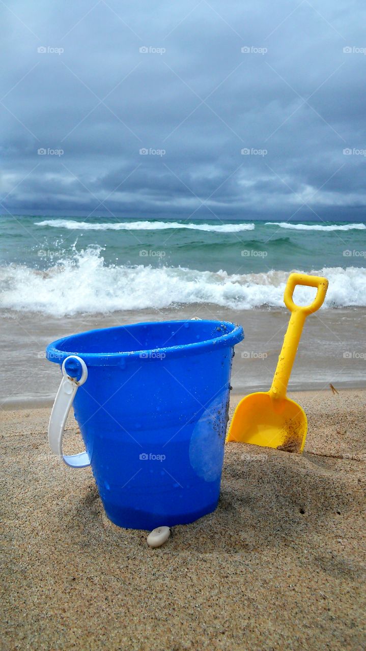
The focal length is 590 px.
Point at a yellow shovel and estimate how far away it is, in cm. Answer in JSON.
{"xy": [275, 404], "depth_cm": 76.1}
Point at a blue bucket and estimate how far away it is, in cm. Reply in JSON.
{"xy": [148, 415], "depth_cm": 53.4}
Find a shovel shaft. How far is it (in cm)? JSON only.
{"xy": [296, 328], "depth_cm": 73.2}
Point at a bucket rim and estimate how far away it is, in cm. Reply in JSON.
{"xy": [137, 354], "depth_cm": 51.5}
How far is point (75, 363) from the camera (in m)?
0.520
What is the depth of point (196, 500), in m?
0.579
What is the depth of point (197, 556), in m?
0.538
